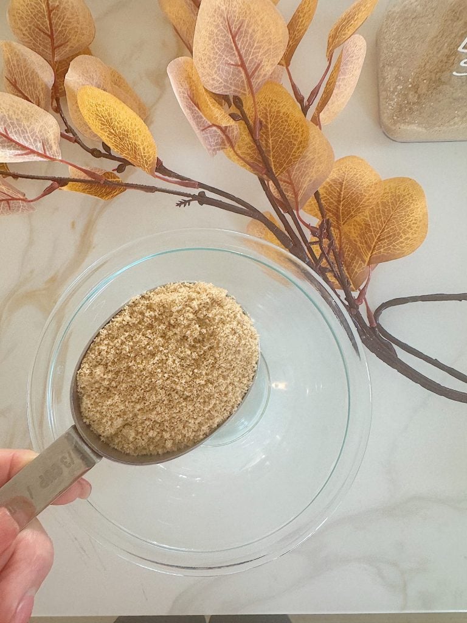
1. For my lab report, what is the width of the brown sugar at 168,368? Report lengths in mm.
66 mm
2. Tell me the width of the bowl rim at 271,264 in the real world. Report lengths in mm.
166 mm
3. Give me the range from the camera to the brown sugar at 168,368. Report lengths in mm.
318 mm
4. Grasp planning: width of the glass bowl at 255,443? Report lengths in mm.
173 mm
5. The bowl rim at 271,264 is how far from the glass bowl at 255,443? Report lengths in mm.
97 mm
